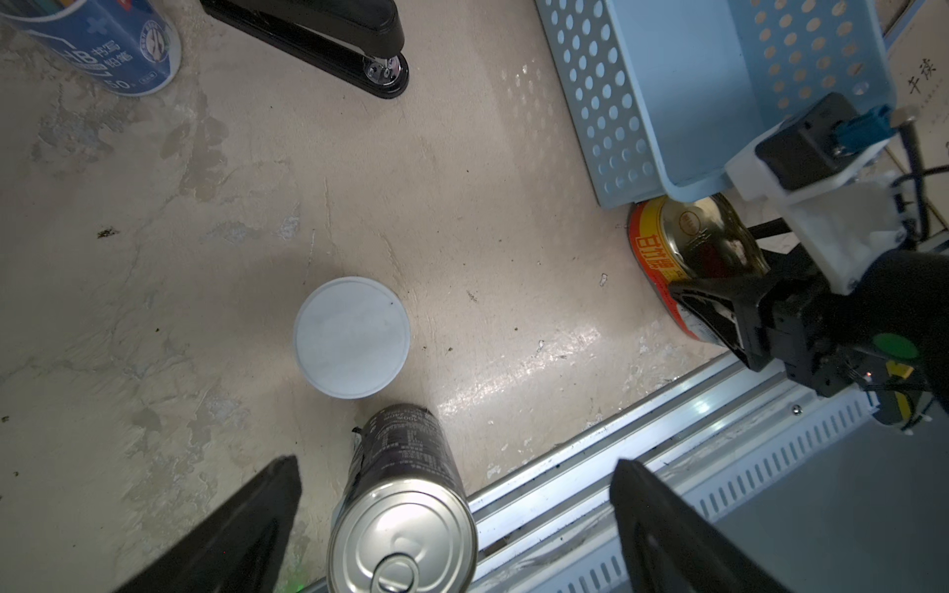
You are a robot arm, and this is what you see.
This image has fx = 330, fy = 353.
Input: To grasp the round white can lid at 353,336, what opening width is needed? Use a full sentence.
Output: The round white can lid at 353,336 is approximately 6.5 cm in width.
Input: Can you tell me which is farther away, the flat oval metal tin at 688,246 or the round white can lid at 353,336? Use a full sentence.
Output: Between the flat oval metal tin at 688,246 and the round white can lid at 353,336, the more distant from the lens is the flat oval metal tin.
